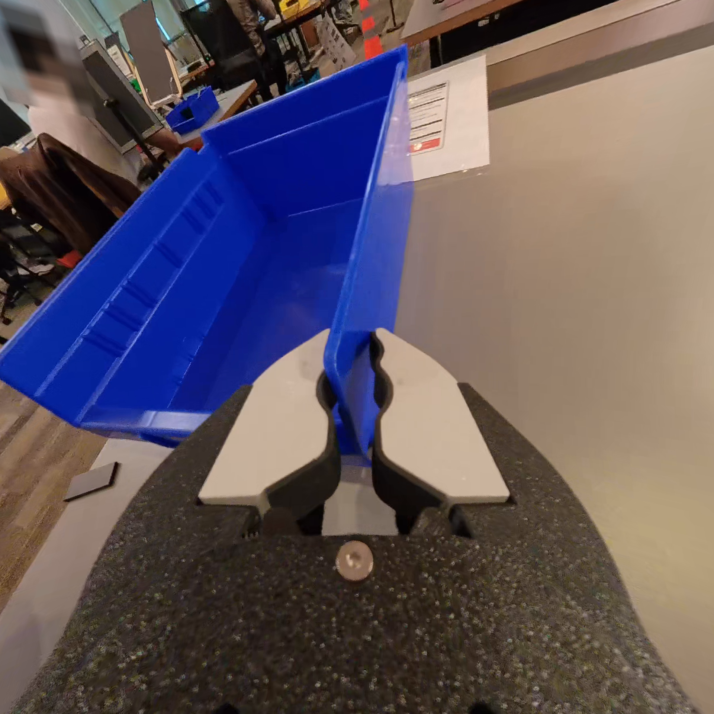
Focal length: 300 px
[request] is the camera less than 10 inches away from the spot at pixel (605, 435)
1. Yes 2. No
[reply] 1
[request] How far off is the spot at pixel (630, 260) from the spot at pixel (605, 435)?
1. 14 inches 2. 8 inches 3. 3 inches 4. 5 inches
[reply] 4
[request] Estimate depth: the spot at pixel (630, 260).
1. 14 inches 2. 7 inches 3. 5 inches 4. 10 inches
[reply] 2
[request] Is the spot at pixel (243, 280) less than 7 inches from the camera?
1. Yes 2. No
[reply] 2
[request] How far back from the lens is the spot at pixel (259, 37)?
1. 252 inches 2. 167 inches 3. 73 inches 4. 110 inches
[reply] 4
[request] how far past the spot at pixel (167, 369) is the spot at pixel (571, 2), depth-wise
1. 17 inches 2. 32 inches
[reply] 2
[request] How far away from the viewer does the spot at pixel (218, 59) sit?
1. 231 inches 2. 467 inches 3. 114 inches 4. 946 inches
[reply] 3
